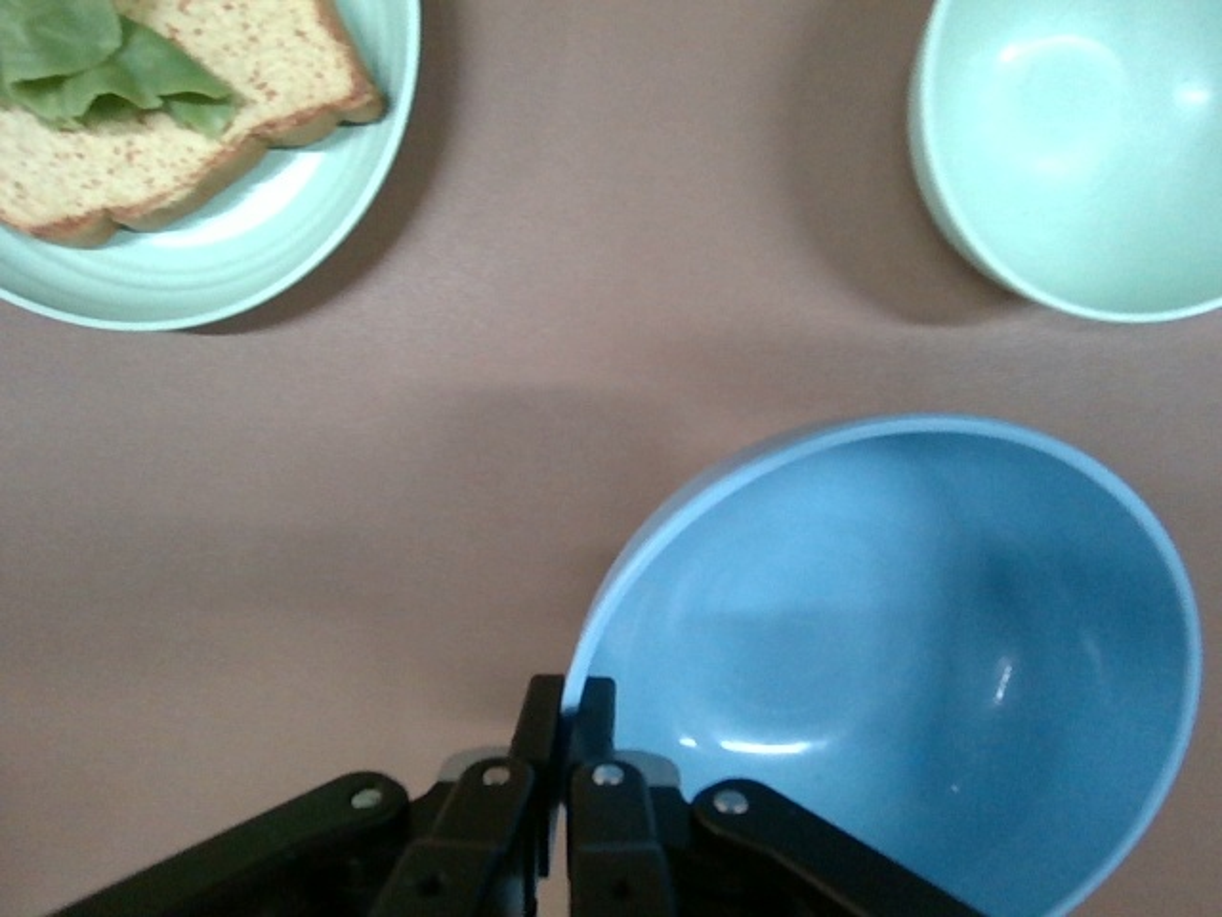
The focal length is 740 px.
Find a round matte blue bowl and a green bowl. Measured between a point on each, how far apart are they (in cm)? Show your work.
Round matte blue bowl: at (923, 625), depth ≈ 18.3 cm
Green bowl: at (1066, 119), depth ≈ 25.1 cm
Gap in the image plane ≈ 17.7 cm
Depth gap = 25.1 - 18.3 = 6.8 cm
Distance = √(gap in the image plane² + depth gap²) = √(17.7² + 6.8²) = 19.0 cm
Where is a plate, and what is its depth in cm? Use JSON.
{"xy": [197, 272], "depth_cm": 26.3}
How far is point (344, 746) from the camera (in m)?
0.308
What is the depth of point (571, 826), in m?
0.104
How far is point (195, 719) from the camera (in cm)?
30.6
